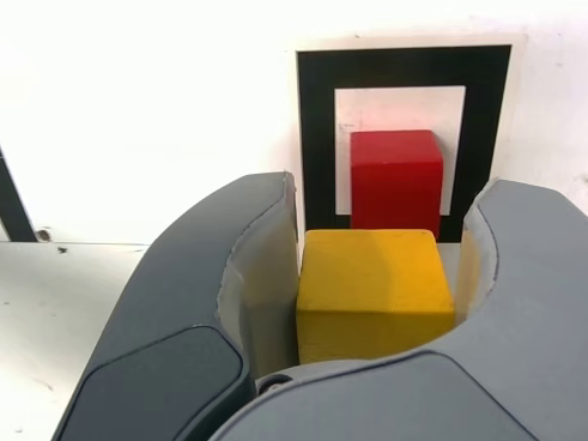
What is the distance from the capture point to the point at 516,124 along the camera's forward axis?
0.226m

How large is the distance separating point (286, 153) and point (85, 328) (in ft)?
0.654

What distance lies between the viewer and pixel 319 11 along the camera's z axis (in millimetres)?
209

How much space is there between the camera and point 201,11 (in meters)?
0.214

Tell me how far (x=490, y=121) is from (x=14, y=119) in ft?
0.814

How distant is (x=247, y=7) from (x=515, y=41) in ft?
0.398

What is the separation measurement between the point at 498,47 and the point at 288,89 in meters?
0.098

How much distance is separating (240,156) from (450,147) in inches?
4.28

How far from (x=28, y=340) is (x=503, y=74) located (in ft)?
1.164

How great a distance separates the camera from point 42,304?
12.63 inches

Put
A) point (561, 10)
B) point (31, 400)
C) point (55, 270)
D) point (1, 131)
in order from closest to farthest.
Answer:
point (561, 10)
point (1, 131)
point (55, 270)
point (31, 400)

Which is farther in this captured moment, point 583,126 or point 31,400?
point 31,400

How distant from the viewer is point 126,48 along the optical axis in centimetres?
22.6

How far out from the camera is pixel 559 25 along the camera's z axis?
0.664 feet

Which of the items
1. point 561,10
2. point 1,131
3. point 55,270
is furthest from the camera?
point 55,270

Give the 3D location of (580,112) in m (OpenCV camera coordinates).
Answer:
(0.136, -0.051, 0.220)

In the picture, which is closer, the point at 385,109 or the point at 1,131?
the point at 385,109

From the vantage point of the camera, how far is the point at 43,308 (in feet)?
1.057

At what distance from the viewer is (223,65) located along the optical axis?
225 mm

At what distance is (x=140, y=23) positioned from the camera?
0.219 metres

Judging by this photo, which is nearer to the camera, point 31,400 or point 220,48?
point 220,48

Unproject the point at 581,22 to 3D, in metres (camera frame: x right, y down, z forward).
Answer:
(0.125, -0.086, 0.201)

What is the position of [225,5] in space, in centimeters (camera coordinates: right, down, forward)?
(-3.1, -9.8, 21.2)
